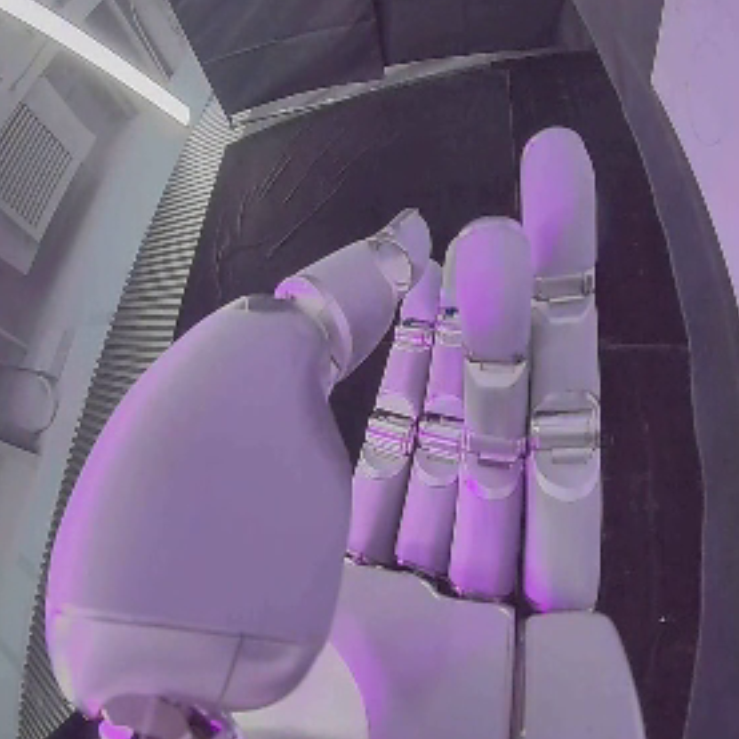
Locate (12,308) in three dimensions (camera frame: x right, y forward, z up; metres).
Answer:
(-1.725, 1.198, 0.230)

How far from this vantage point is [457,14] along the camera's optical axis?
3.559 ft

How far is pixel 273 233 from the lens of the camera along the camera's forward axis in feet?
3.635

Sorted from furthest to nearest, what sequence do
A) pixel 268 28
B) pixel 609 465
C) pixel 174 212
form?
pixel 174 212, pixel 268 28, pixel 609 465

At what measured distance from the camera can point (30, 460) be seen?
113.3cm

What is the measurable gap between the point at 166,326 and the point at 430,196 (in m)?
0.938

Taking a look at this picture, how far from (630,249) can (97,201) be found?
2.294 metres

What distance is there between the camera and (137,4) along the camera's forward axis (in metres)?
1.662

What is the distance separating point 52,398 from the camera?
120.6 cm

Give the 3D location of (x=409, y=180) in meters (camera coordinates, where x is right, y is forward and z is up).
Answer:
(0.127, 1.029, 0.453)

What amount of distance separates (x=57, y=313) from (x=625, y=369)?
216.1 cm

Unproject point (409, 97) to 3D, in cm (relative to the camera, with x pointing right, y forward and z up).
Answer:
(16.1, 116.0, 77.8)

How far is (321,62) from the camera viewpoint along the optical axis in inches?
46.23

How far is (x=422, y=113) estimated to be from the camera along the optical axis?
43.86 inches

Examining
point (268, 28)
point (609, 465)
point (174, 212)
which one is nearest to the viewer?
point (609, 465)

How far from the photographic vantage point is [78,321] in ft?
4.281

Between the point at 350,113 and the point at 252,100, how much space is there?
1.510 feet

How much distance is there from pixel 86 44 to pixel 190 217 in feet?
2.510

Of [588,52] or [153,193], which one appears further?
[153,193]

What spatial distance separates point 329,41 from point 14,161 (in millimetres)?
1580

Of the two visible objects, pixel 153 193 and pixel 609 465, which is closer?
pixel 609 465

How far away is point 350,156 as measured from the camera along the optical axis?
1.127m
